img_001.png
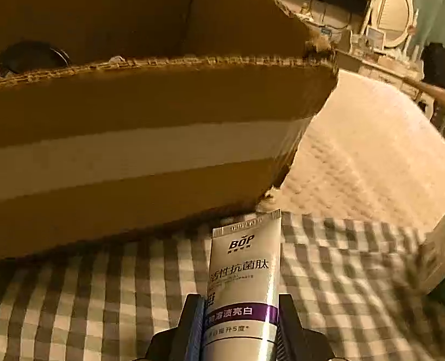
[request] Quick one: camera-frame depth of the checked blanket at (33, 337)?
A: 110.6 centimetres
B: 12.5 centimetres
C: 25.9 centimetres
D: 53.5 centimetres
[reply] B
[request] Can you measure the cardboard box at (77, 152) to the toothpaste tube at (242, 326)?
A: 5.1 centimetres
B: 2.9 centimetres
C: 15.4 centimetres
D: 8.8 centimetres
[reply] D
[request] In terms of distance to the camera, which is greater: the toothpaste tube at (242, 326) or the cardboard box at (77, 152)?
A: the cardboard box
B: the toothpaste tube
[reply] A
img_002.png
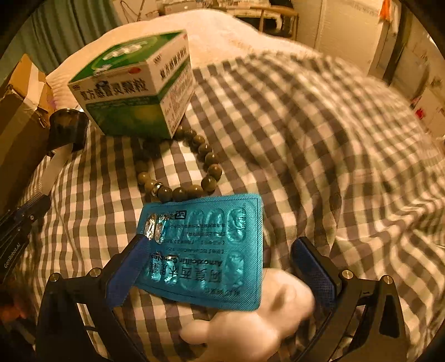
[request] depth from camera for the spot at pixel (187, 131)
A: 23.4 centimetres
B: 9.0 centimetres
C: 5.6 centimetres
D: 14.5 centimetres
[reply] D
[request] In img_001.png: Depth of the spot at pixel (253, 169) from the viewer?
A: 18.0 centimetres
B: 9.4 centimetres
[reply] A
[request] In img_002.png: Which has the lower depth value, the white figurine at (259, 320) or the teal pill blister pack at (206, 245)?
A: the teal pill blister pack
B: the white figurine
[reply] B
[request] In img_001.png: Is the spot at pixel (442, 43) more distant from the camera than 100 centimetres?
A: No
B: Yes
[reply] B
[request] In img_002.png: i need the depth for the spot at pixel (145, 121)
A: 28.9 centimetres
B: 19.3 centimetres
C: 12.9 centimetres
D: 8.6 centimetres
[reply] C
